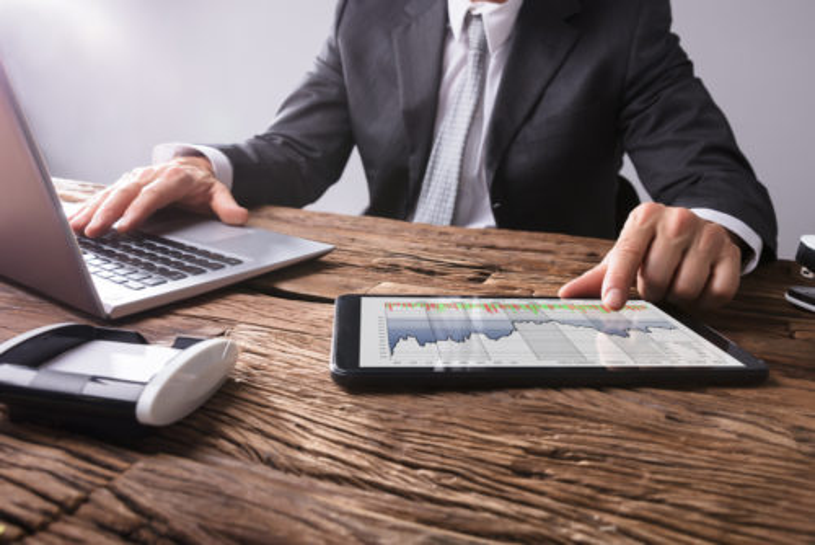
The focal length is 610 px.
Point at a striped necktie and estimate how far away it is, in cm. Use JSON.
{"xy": [453, 136], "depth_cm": 85.9}
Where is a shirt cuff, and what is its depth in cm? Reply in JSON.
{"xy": [196, 150], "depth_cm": 64.5}
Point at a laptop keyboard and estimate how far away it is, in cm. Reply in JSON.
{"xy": [147, 260], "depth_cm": 40.9}
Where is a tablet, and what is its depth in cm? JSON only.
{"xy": [527, 345], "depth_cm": 31.9}
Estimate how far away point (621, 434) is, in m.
0.27
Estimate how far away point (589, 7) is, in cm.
79.3
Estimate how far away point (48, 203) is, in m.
0.31
